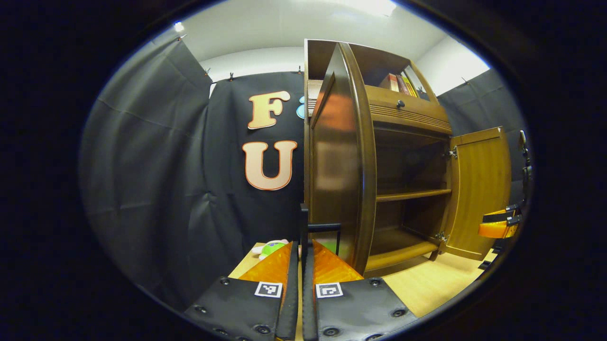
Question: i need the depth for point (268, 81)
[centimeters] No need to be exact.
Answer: ~92 centimeters.

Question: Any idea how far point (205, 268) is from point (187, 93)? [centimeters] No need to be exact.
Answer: ~122 centimeters.

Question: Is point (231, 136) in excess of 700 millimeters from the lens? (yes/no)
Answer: Yes.

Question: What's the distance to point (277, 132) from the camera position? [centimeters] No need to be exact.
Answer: ~89 centimeters.

